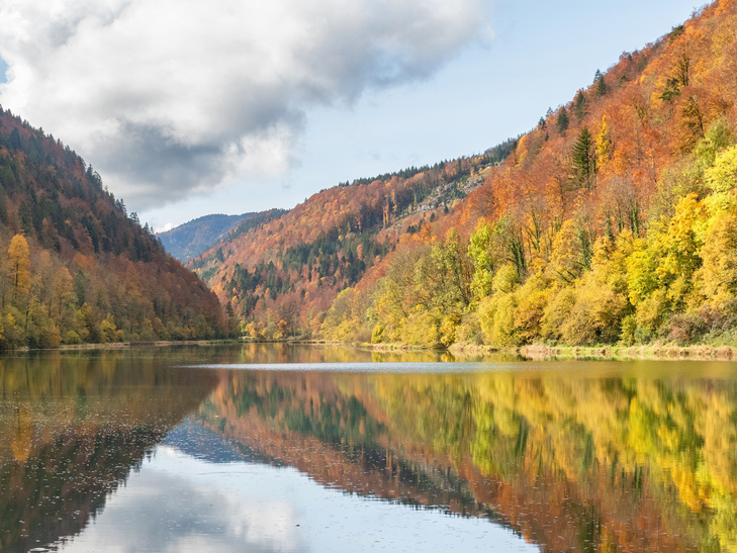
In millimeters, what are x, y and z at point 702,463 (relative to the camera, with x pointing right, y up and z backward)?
(8378, -4926, -24044)

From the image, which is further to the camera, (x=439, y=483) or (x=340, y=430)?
(x=340, y=430)

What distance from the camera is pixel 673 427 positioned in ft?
101

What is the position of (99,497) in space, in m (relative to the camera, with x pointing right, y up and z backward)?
(-6.58, -5.44, -20.01)

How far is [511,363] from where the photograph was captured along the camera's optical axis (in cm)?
7649

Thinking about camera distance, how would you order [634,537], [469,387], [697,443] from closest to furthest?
[634,537], [697,443], [469,387]

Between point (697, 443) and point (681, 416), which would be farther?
point (681, 416)

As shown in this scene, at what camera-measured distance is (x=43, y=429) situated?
1229 inches

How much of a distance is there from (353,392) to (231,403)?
7.95 m

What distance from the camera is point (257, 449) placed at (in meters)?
29.3

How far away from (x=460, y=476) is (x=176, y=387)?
110 ft

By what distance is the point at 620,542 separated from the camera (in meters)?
16.3

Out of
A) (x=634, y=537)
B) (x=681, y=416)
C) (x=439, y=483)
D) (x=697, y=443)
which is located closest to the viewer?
(x=634, y=537)

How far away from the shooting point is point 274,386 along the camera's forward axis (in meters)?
55.3

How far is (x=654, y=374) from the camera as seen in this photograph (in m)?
55.0

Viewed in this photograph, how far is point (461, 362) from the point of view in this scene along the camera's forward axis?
80907 mm

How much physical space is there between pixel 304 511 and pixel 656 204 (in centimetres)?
7082

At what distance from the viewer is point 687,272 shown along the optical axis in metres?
77.3

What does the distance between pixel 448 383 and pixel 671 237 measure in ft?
108

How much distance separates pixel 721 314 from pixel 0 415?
56271 mm

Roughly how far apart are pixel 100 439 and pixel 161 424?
5581 mm

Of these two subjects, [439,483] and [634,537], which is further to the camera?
[439,483]

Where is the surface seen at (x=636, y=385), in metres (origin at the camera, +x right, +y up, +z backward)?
(13.21, -5.73, -47.07)
